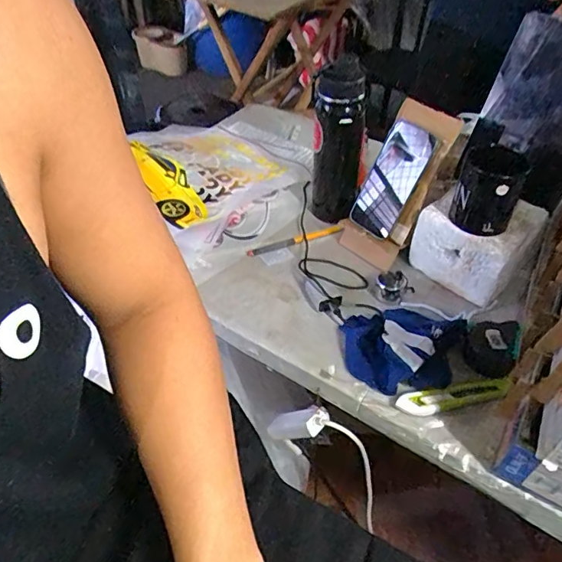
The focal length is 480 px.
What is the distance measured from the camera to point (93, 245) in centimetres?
29.2

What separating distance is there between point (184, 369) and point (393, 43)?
8.962 ft

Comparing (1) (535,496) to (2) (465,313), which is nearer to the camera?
(1) (535,496)

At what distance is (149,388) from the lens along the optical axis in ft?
1.11

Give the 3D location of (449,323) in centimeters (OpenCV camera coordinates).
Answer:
(23.8, 6.0, 67.9)

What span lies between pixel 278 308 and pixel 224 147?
445mm

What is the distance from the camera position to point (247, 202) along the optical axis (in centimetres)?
93.4

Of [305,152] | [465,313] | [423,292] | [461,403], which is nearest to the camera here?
[461,403]

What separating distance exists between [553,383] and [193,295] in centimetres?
38.1

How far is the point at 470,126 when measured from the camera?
111.8 cm

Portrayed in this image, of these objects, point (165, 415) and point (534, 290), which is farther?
point (534, 290)

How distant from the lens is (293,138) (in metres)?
1.11

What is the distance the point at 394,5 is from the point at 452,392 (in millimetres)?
2536

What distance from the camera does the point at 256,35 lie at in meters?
2.06

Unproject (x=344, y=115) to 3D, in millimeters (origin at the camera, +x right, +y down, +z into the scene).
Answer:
(99, -258, 747)

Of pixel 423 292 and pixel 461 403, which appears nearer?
pixel 461 403

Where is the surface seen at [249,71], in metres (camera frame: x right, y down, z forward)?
(-0.145, -0.952, 2.173)

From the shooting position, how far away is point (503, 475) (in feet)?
1.76

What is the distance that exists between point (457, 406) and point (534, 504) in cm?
12.7

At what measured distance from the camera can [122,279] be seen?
0.32m

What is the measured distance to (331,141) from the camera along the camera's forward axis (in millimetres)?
787

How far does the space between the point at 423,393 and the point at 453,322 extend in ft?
0.43

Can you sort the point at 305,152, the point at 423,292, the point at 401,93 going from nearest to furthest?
the point at 423,292
the point at 305,152
the point at 401,93
